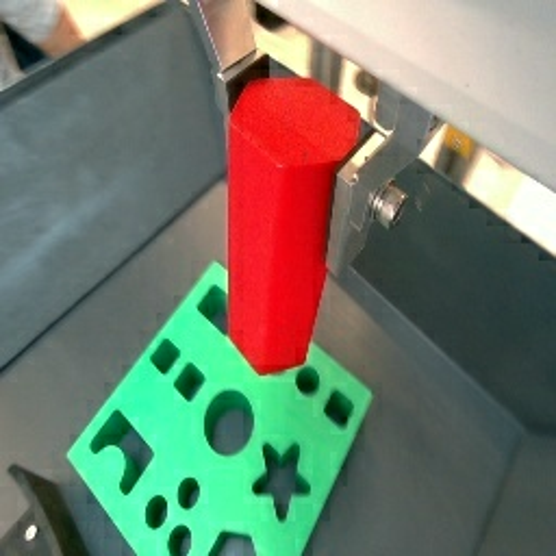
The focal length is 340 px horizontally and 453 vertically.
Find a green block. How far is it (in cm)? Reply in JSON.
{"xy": [192, 450], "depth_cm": 34.3}
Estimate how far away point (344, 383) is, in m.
0.372
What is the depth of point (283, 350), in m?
0.169
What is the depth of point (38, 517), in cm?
31.2
